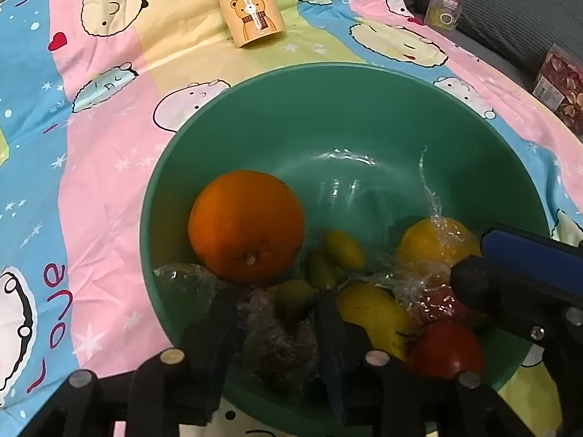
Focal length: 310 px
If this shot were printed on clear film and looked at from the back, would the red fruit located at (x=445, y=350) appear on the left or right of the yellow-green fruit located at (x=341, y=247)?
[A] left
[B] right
[A] left
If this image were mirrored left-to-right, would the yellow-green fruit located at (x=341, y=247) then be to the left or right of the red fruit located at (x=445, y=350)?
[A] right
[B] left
[A] right
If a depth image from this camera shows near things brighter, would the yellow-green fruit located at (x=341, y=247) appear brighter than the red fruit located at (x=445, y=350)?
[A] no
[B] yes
[A] no
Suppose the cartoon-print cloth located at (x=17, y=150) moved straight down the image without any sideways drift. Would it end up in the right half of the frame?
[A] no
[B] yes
[A] no
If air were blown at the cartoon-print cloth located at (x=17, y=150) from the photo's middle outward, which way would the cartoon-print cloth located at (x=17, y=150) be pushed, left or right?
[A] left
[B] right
[A] left
